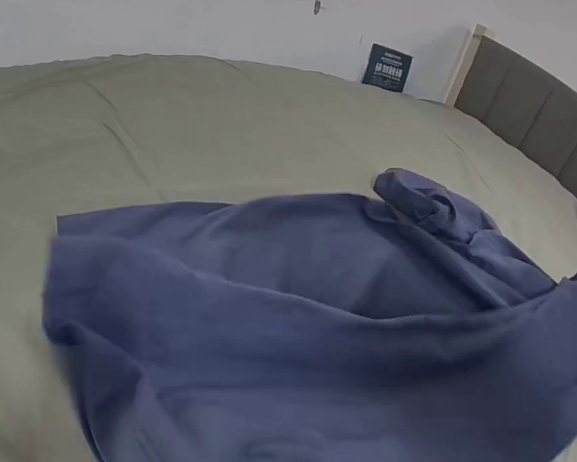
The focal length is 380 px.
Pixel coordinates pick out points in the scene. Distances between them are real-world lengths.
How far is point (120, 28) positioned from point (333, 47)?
60.4 cm

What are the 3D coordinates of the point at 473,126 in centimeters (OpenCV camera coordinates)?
(58.3, -35.0, 112.2)

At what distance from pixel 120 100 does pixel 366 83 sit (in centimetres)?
91.4

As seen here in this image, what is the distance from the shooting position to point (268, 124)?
0.59 m

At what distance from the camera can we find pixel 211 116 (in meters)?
0.56

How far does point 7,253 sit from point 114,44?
31.13 inches

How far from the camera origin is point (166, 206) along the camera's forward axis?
329mm

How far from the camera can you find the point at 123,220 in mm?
302

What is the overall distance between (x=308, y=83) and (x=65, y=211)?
0.72 m

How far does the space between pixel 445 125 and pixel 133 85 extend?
78.1 centimetres

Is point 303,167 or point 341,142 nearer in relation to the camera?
point 303,167

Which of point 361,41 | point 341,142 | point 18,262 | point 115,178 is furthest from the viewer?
point 361,41

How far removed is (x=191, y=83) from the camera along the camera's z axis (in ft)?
2.23

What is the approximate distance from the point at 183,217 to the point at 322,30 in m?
0.98

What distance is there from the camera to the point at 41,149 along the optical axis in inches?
15.06

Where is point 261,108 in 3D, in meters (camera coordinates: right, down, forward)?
(-0.037, -0.210, 0.642)

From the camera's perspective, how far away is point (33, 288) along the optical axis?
0.23m

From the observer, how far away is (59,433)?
16.3cm

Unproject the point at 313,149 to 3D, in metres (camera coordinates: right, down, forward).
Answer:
(0.039, -0.117, 0.553)

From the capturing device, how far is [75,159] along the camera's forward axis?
0.38 m

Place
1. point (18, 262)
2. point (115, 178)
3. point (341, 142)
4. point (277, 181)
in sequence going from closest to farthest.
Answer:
point (18, 262)
point (115, 178)
point (277, 181)
point (341, 142)

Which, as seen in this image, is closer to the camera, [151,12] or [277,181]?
[277,181]

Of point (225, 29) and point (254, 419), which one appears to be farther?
point (225, 29)
